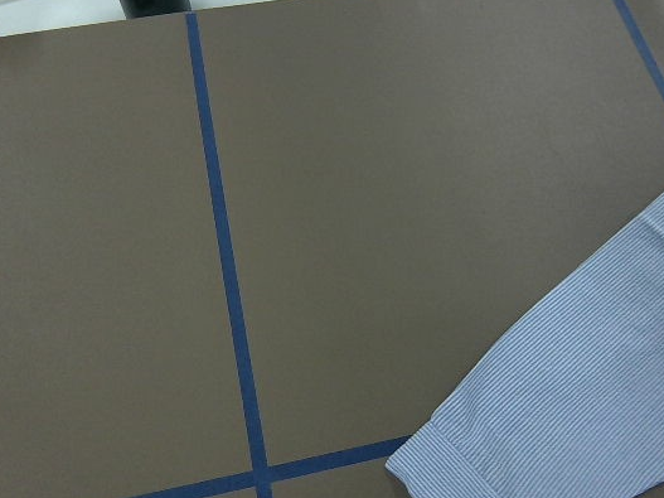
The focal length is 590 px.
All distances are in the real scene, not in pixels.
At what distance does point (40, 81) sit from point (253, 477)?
364 millimetres

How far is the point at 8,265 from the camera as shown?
0.429 meters

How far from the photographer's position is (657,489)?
389 mm

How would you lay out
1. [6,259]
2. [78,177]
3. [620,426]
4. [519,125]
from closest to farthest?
[620,426] < [6,259] < [78,177] < [519,125]

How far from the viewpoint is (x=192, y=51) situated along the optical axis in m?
0.509

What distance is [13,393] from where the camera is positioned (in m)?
0.395

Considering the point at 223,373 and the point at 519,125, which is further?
the point at 519,125

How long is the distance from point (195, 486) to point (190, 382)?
0.067 metres

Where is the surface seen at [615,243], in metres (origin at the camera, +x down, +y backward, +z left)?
(-0.004, -0.456, -0.221)

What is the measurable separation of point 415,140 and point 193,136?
0.595 ft

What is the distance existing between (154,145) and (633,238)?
38.6cm

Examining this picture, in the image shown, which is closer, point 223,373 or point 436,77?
point 223,373

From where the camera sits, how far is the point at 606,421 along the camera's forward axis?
40.3 cm

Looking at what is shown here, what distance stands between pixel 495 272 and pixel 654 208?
14.7 cm

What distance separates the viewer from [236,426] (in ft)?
1.292

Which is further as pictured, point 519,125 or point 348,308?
point 519,125

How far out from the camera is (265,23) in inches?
20.65

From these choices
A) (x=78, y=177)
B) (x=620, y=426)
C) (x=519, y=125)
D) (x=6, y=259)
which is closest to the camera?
(x=620, y=426)

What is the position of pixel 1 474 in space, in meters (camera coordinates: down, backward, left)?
(0.145, -0.376, 0.213)

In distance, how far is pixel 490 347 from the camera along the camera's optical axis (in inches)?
16.60

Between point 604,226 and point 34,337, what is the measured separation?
1.423 feet

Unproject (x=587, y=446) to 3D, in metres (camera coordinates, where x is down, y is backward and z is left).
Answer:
(0.134, -0.396, -0.173)

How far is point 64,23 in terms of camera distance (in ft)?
2.040
